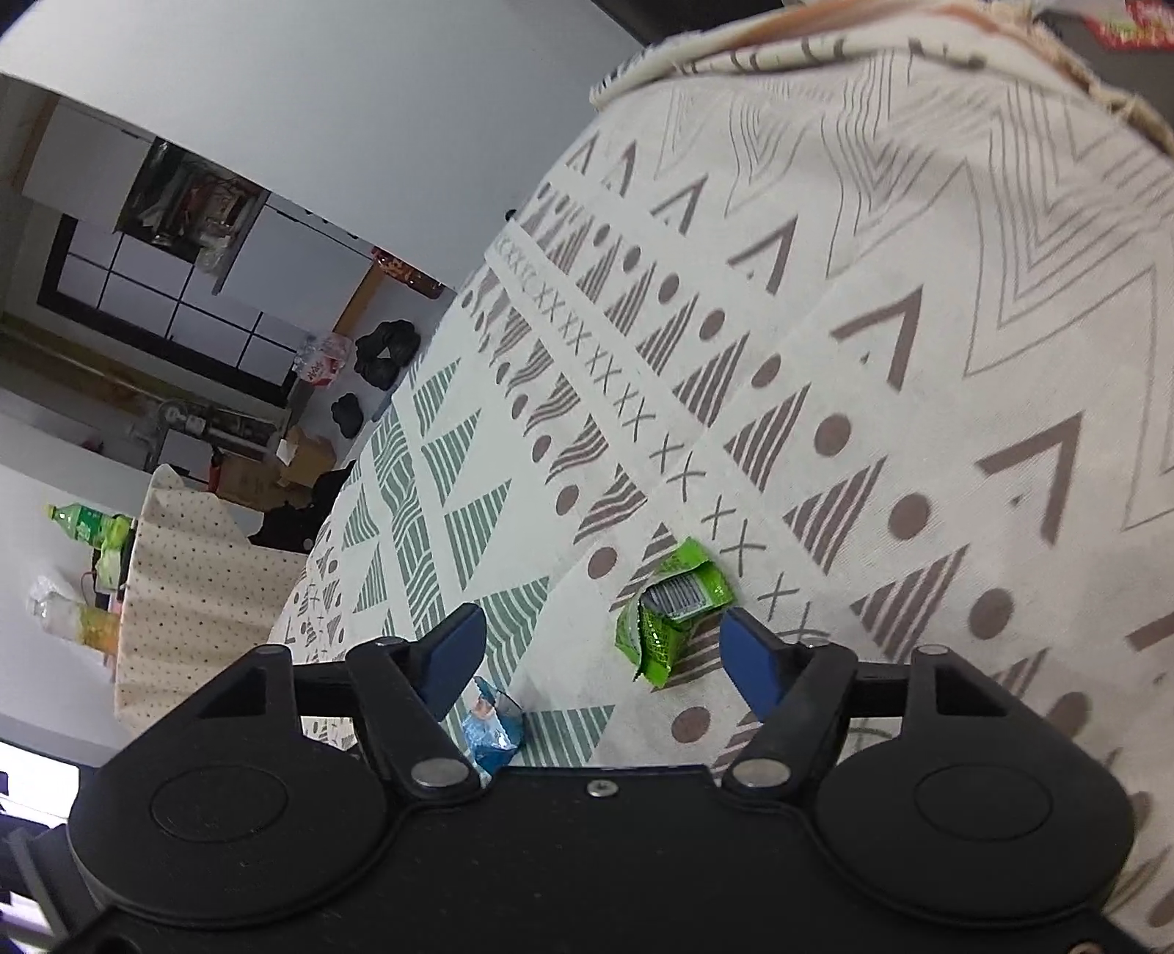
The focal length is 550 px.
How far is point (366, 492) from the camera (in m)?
0.525
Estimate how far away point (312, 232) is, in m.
2.073
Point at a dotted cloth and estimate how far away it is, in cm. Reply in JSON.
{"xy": [205, 594], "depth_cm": 78.3}
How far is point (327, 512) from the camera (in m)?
1.548
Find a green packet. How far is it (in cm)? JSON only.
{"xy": [687, 588], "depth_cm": 21.6}
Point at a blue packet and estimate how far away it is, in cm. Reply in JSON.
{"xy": [491, 730], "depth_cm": 25.2}
